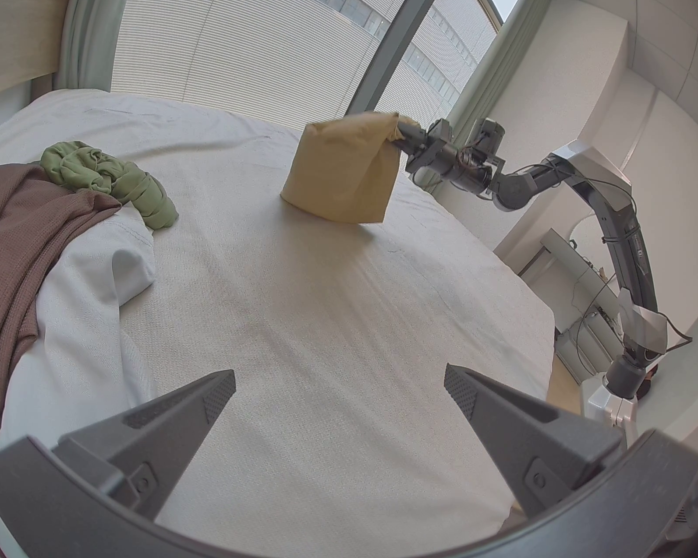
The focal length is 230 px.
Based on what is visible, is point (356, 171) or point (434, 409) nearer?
point (434, 409)

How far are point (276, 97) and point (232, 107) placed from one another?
0.246 meters

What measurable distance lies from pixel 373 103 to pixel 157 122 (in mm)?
1201

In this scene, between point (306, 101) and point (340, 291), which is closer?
point (340, 291)

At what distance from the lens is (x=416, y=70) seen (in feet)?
3.602

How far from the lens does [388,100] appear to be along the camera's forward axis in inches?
47.48

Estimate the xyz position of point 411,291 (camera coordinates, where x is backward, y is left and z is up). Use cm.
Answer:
(-41.0, -11.3, -2.3)

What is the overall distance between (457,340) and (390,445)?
233mm

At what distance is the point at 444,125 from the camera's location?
0.340m

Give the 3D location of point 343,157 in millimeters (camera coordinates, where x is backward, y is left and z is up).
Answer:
(-356, 7, 209)

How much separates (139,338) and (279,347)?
133 mm

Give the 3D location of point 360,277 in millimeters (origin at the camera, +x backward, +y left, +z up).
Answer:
(-366, -18, 2)

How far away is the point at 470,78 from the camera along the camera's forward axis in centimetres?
124.6

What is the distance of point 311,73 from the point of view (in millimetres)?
943

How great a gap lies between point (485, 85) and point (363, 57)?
1.072 metres

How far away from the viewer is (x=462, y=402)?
0.084 meters

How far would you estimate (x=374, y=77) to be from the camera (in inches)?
41.46

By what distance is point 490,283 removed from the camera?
2.132ft

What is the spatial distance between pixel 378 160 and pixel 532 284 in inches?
93.00

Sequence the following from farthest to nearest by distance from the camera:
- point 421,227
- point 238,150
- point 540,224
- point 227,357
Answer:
point 540,224 → point 421,227 → point 238,150 → point 227,357

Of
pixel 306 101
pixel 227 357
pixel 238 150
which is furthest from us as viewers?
pixel 306 101

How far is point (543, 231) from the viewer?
5.855 ft

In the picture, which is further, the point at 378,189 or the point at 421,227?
the point at 421,227
